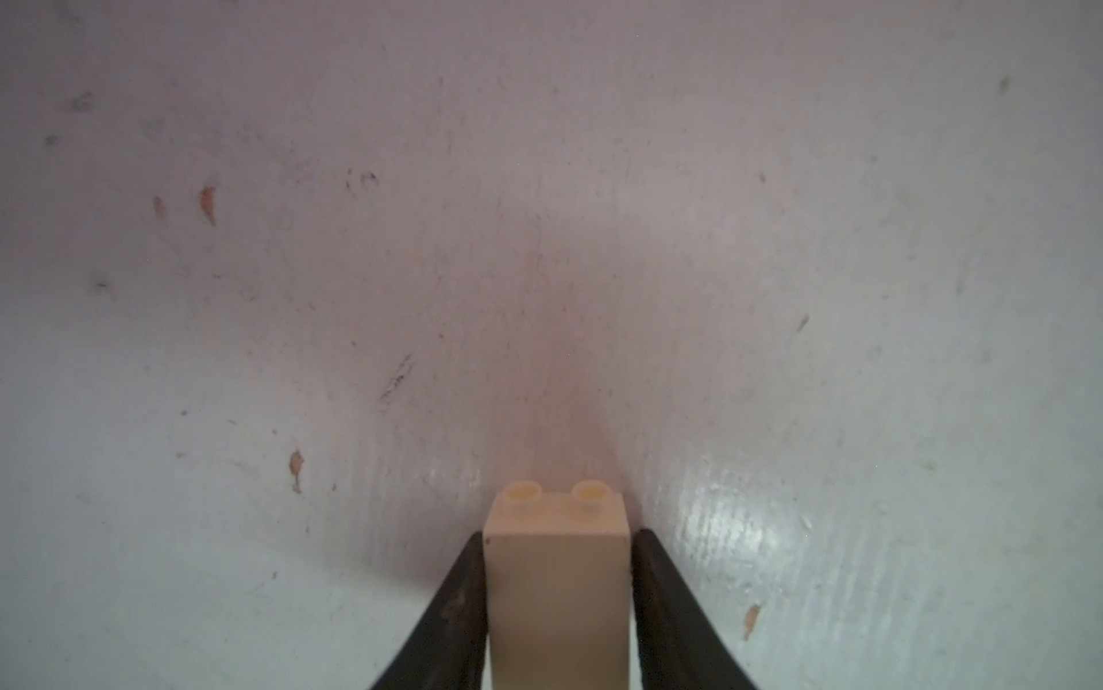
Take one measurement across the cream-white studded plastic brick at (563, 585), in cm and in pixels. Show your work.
Physical size ≈ 3.0 cm
Endpoints: (486, 585), (630, 585)
Size in pixels = 630 - 486 = 144 px
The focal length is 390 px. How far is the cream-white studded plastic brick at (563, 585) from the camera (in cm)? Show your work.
Distance = focal length × physical size / size in pixels = 390 × 3.0 / 144 = 8.1 cm
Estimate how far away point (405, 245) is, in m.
0.089
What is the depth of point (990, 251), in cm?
8.0
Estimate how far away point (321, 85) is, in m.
0.084
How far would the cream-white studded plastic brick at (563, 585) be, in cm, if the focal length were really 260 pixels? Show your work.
Distance = focal length × physical size / size in pixels = 260 × 3.0 / 144 = 5.4 cm
